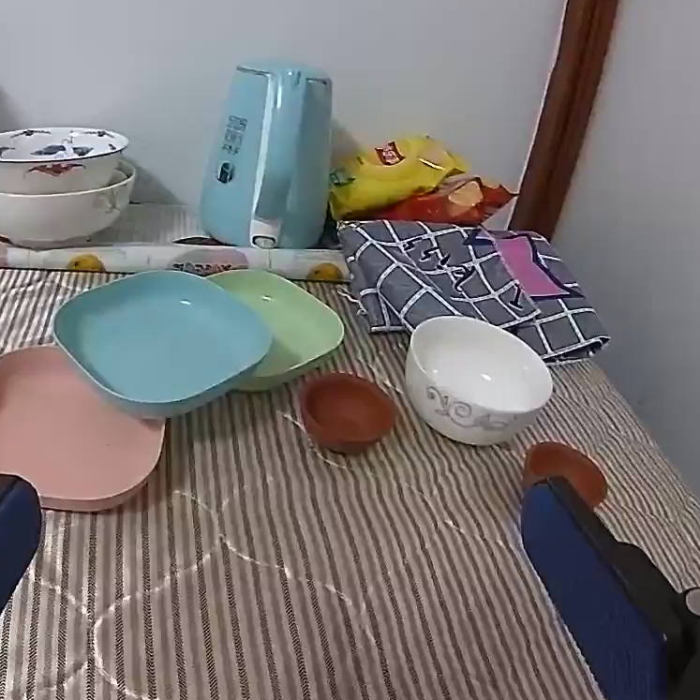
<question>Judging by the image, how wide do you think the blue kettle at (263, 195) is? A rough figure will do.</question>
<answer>roughly 5 in</answer>
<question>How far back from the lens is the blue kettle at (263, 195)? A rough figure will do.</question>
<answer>22 in or so.</answer>
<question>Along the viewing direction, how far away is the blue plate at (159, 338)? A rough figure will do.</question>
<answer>17 in from the camera.</answer>
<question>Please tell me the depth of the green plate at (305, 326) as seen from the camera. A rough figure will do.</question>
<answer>About 20 in.</answer>
